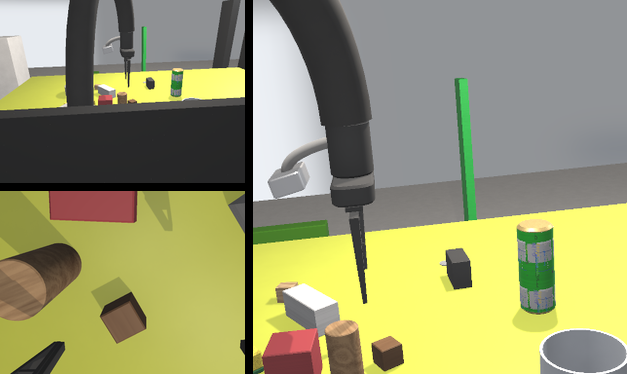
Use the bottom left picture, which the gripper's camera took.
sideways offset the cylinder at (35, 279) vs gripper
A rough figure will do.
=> left 7 centimetres
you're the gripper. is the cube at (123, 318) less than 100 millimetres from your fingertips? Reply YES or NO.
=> YES
